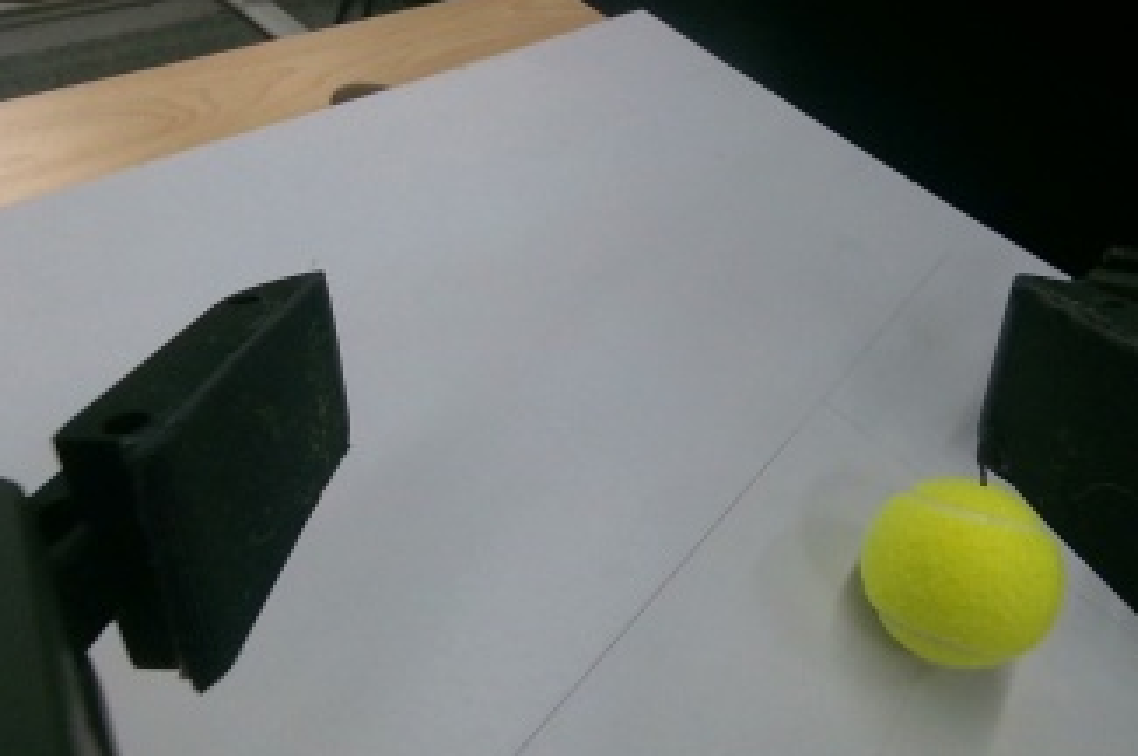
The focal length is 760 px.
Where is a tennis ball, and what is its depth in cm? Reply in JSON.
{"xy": [957, 558], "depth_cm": 25.0}
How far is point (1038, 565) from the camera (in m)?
0.251
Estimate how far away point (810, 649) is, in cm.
27.8
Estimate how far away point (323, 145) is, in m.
0.385
